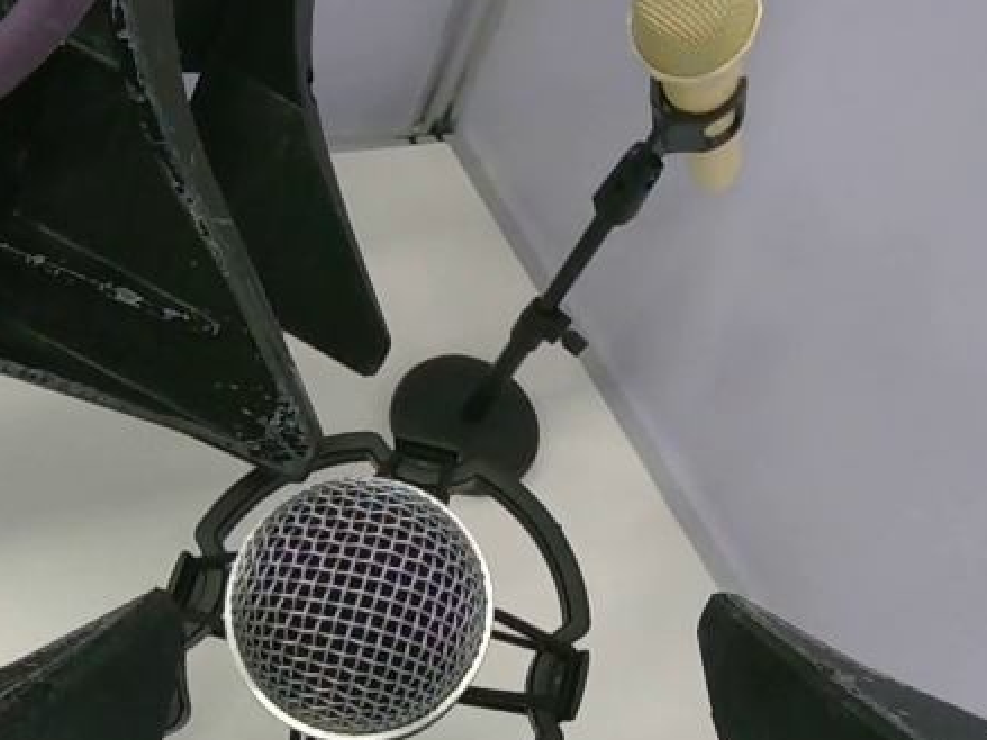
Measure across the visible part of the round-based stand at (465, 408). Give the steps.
True size ~ 11.0 cm
Edges: (400, 384), (539, 437)
Size in pixels = sqrt((539 - 400)**2 + (437 - 384)**2) = 149 px
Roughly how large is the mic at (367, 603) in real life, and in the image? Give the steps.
True size ~ 5.0 cm
Edges: (265, 706), (456, 515)
Size in pixels = sqrt((456 - 265)**2 + (706 - 515)**2) = 270 px
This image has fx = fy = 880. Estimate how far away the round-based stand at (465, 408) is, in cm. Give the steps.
Distance = focal length * true size / size in pixels = 880 * 11.0 / 149 = 65.0 cm
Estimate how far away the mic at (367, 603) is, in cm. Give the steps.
Distance = focal length * true size / size in pixels = 880 * 5.0 / 270 = 16.3 cm
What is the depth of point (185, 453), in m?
0.572
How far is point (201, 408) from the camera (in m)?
0.182
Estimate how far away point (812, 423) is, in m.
0.610
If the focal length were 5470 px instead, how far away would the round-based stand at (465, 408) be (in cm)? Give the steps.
Distance = focal length * true size / size in pixels = 5470 * 11.0 / 149 = 403.8 cm
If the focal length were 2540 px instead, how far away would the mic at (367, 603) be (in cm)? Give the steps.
Distance = focal length * true size / size in pixels = 2540 * 5.0 / 270 = 47.0 cm
